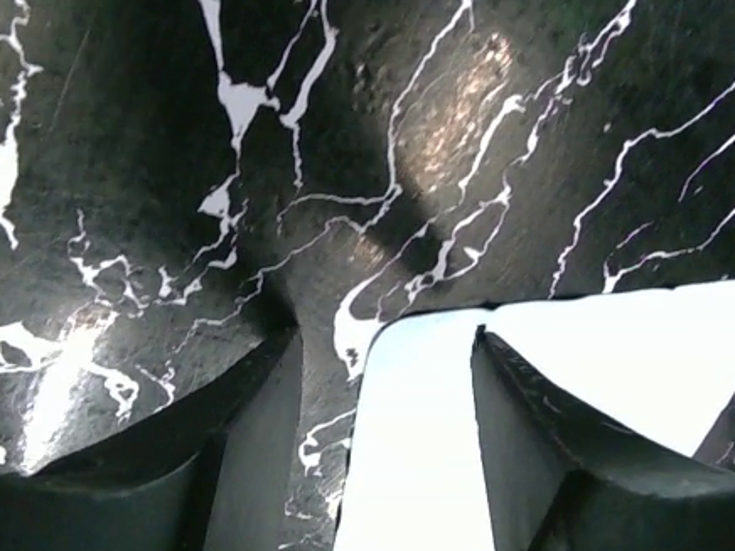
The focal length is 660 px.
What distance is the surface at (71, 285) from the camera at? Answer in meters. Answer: 0.126 metres
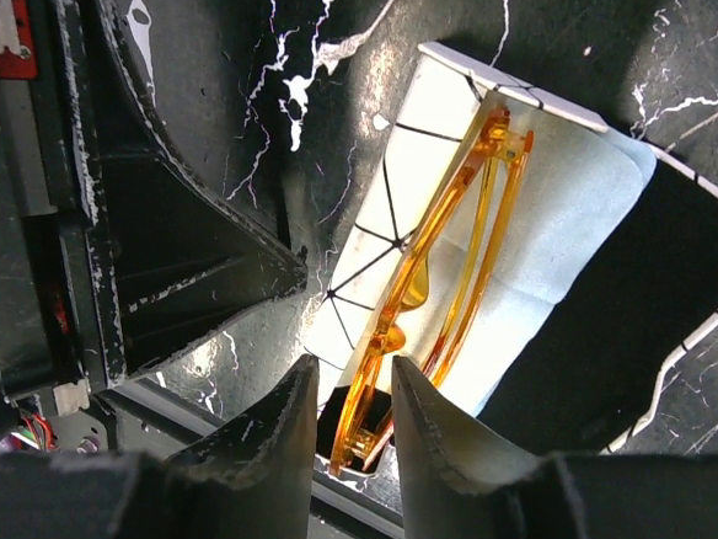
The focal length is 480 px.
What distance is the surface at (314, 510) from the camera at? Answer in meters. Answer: 0.315 metres
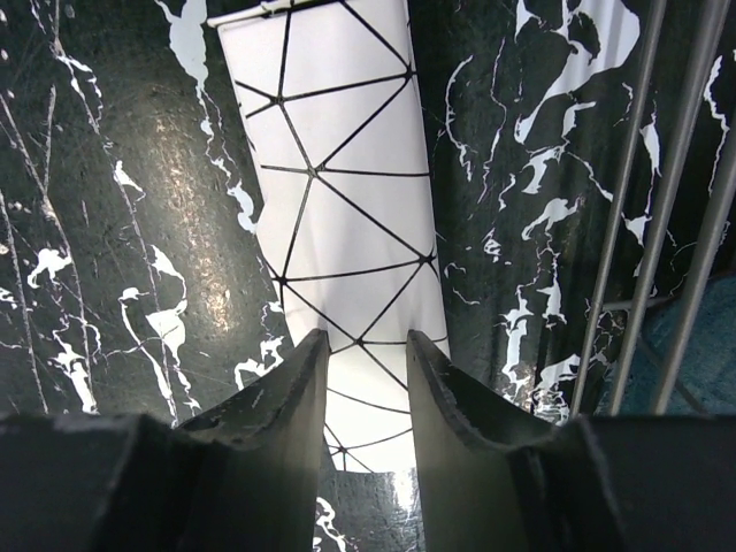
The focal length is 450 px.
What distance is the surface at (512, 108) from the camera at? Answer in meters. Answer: 0.150 metres
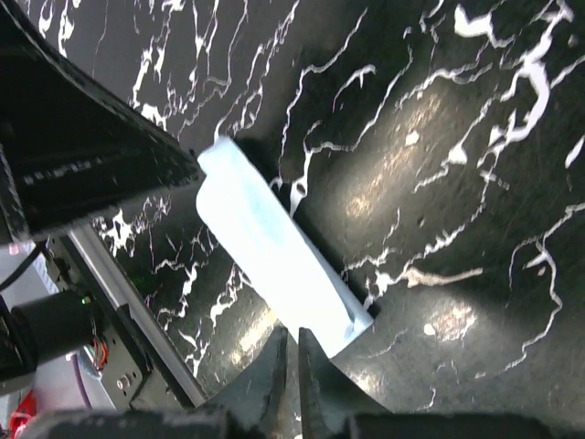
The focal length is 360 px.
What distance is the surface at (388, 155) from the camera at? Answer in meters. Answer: 0.167 metres
